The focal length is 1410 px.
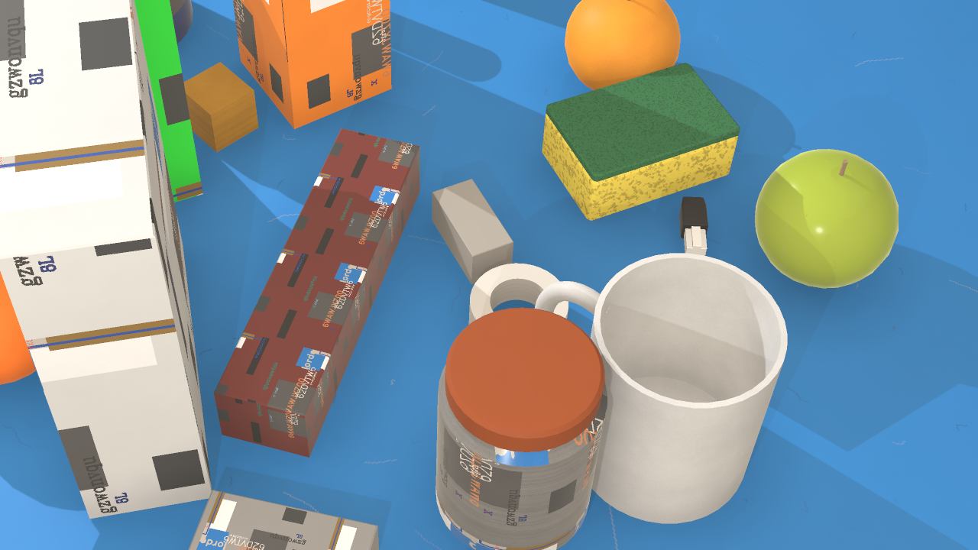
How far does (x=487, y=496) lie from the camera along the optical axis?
2.110 ft

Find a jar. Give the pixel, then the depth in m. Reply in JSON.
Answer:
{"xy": [519, 430], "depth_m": 0.605}

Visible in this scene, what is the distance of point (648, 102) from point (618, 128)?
29 millimetres

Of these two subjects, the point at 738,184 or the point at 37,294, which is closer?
the point at 37,294

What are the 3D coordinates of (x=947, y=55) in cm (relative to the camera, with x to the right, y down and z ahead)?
(30.4, -14.6, 93.7)

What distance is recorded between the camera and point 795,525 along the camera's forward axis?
0.709 metres

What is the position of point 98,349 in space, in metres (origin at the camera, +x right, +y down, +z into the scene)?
(-0.164, 0.031, 0.595)

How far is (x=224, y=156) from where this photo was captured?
853 millimetres

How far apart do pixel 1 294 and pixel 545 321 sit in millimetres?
272

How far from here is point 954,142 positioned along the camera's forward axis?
2.906 feet

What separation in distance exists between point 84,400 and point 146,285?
0.267 ft

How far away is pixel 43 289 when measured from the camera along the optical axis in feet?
1.833

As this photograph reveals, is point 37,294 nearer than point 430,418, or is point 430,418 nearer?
point 37,294

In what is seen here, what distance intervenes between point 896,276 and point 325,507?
0.354 m

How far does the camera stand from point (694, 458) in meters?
0.660

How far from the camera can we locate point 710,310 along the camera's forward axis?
706 mm

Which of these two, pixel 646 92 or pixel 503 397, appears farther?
pixel 646 92

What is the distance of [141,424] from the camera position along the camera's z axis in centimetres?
64.4
